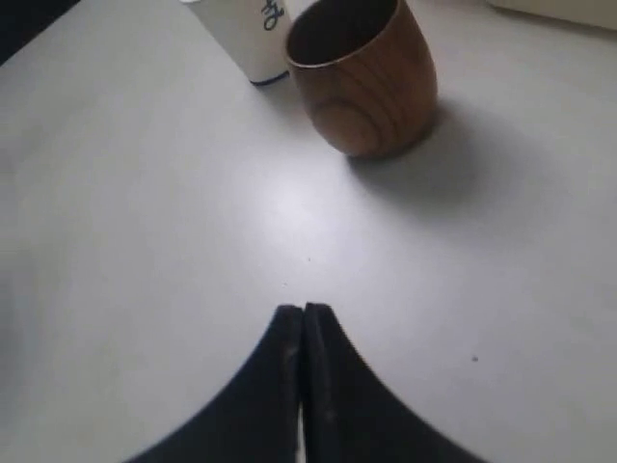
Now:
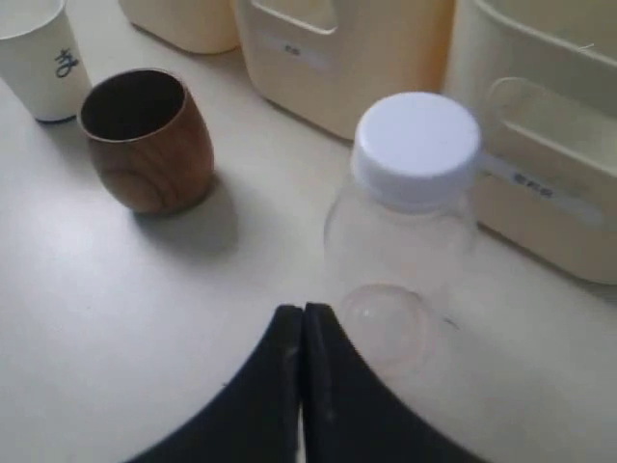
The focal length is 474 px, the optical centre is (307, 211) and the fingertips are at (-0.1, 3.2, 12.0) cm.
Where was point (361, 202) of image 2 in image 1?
out of view
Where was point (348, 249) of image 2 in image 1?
out of view
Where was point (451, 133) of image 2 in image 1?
out of view
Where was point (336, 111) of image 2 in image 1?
[605, 3]
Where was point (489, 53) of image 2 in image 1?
out of view
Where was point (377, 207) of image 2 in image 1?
out of view
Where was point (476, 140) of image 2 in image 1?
out of view
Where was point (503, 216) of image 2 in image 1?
out of view
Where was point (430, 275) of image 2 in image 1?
out of view
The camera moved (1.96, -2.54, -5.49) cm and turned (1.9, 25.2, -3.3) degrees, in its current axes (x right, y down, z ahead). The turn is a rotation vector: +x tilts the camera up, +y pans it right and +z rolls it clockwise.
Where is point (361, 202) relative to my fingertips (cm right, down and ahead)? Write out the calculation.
In image 1: out of view, so can't triangulate
Depth by eye ≈ 16.5 cm
Right of the camera = (x − centre x) × depth / focal length = (361 − 307) × 16.5 / 474 = 1.9 cm
Down from the camera = (y − centre y) × depth / focal length = (202 − 211) × 16.5 / 474 = -0.3 cm
From the fingertips = (right, down, depth) − fingertips = (1.9, -0.3, 16.5) − (-0.1, 3.2, 12.0) = (2.0, -3.5, 4.5) cm
Between the fingers? no
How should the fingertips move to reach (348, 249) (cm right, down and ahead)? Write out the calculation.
In image 1: out of view, so can't triangulate
Depth by eye ≈ 18.7 cm
Right of the camera = (x − centre x) × depth / focal length = (348 − 307) × 18.7 / 474 = 1.6 cm
Down from the camera = (y − centre y) × depth / focal length = (249 − 211) × 18.7 / 474 = 1.5 cm
From the fingertips = (right, down, depth) − fingertips = (1.6, 1.5, 18.7) − (-0.1, 3.2, 12.0) = (1.7, -1.7, 6.7) cm
Between the fingers? no
